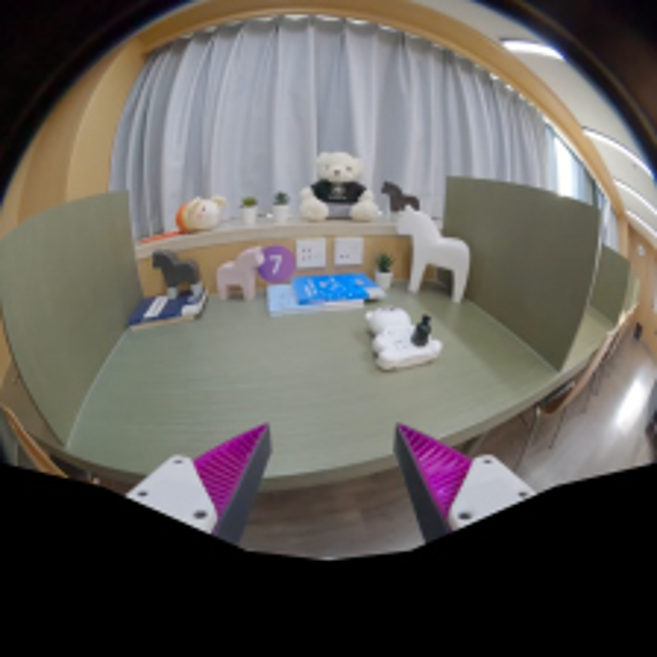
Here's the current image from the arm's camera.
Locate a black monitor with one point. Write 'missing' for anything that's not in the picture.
missing
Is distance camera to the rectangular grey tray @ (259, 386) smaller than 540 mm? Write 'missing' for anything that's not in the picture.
missing
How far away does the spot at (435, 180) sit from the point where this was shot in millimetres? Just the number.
1138
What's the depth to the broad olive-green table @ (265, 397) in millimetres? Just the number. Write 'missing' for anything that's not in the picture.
395
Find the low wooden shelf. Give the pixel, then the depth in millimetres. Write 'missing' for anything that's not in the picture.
(280, 230), 697 mm
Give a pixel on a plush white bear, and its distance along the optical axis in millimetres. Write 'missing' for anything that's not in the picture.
(338, 183), 725 mm
